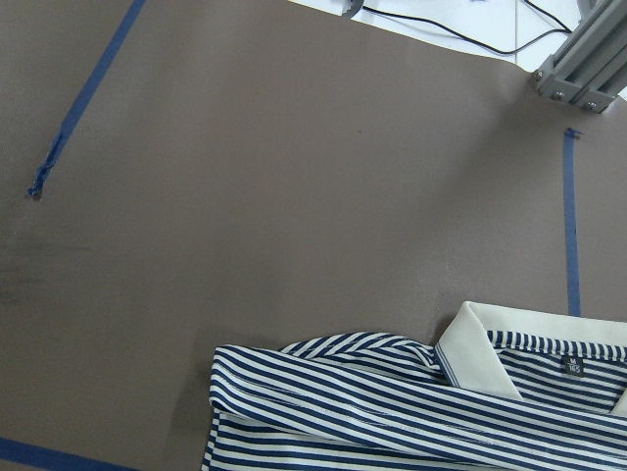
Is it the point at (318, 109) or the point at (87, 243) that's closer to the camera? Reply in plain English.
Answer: The point at (87, 243) is in front.
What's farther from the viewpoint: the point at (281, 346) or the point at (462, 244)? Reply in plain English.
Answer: The point at (462, 244) sits farther back.
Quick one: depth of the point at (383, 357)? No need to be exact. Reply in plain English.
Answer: Close to 12 inches.
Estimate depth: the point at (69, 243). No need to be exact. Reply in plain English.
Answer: Looks like 12 inches.
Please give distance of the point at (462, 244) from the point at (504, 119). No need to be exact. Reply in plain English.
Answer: It's about 6 inches.
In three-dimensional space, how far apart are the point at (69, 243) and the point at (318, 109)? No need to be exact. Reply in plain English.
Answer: roughly 8 inches
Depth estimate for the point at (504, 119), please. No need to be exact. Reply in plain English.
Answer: About 16 inches from the camera.
